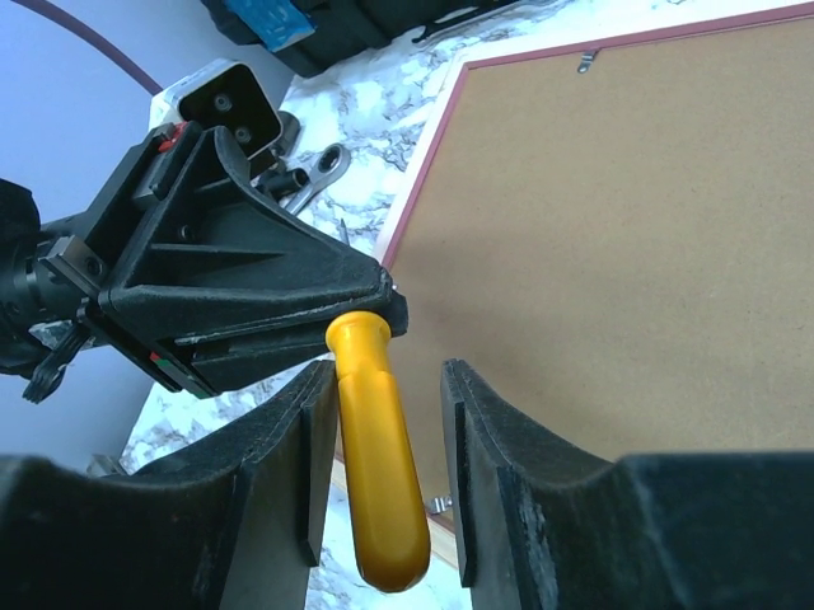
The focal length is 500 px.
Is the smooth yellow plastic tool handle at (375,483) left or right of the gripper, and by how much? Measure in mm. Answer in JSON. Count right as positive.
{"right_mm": -2}
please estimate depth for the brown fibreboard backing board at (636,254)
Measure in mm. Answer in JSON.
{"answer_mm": 257}
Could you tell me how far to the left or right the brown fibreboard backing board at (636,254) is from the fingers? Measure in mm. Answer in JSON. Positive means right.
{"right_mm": 124}
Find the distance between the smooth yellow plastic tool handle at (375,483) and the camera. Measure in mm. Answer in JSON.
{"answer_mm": 111}
